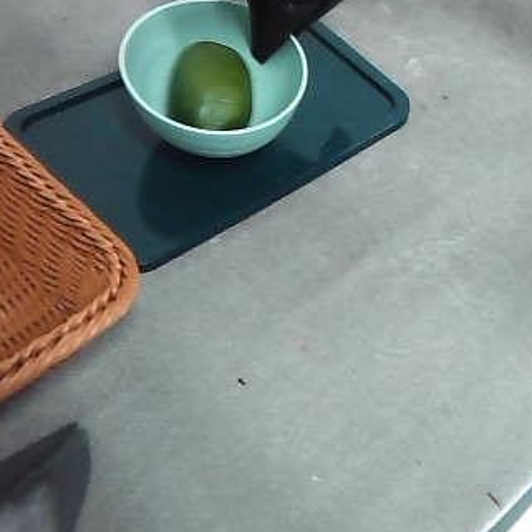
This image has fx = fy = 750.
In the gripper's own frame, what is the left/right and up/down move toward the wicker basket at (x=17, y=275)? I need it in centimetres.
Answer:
Left: 21.1 cm and down: 9.5 cm.
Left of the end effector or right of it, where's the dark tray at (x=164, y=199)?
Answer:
Left.
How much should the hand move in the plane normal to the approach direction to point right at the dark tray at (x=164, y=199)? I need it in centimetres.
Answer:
Left: 14.0 cm and down: 6.9 cm.
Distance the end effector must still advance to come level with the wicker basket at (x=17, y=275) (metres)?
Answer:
0.312 m.
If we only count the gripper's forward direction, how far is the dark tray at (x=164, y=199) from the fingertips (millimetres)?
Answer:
384 mm.
